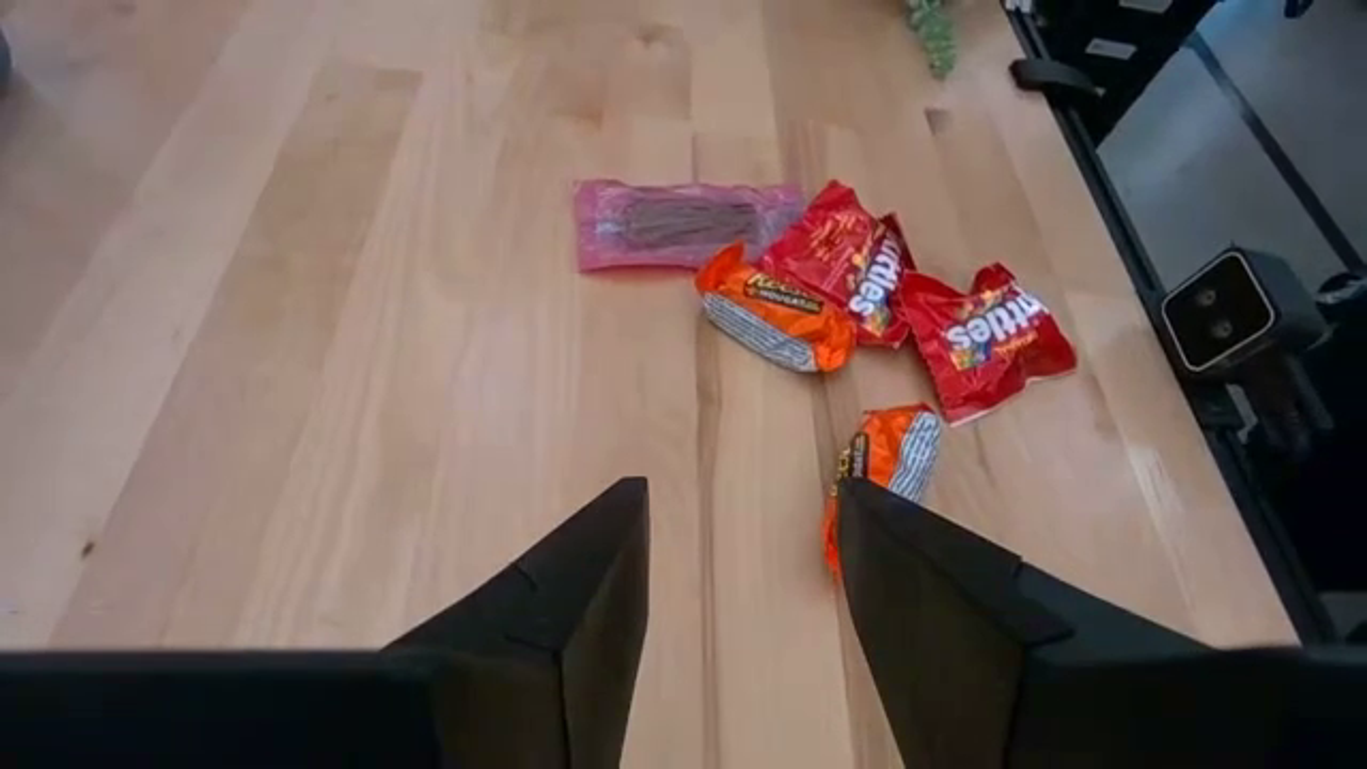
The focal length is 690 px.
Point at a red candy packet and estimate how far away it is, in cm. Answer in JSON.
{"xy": [994, 344], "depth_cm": 29.5}
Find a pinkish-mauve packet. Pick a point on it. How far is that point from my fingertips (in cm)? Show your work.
Where the fingertips would meet: pixel (753, 513), depth ≈ 11.0 cm
Pinkish-mauve packet: pixel (648, 225), depth ≈ 31.9 cm
Ahead = object depth - fingertip depth = 31.9 - 11.0 = 20.9 cm
Right of the fingertips ≈ -2.9 cm
Down from the fingertips ≈ -9.6 cm
Total distance = sqrt(ahead^2 + right^2 + down^2) = sqrt(20.9^2 + (-2.9)^2 + (-9.6)^2) = 23.2 cm
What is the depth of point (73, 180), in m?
0.279
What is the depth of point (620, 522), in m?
0.088
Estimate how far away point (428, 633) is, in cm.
6.1
